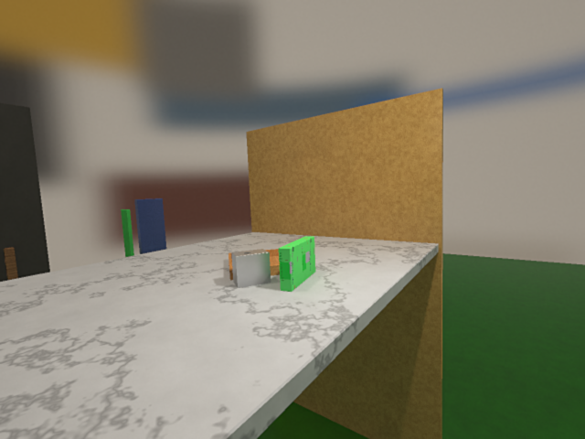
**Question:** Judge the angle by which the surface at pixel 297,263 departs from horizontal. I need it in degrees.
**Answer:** approximately 90°

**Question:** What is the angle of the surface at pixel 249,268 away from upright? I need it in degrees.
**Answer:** approximately 0°

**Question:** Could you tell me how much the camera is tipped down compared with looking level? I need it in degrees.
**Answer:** approximately 5°

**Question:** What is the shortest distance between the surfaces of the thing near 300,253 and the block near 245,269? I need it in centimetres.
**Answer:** approximately 4.4 centimetres

